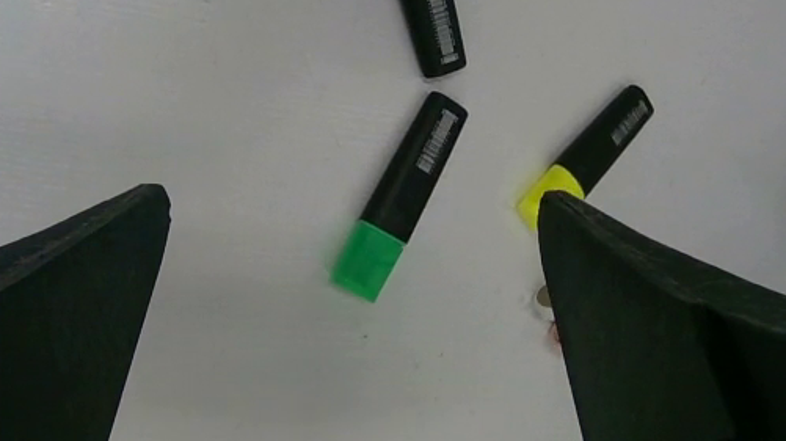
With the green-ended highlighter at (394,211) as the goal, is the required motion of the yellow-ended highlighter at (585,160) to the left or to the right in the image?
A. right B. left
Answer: B. left
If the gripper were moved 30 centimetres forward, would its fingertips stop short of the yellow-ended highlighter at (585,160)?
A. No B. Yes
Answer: A. No
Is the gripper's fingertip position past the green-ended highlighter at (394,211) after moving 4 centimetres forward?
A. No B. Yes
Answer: A. No
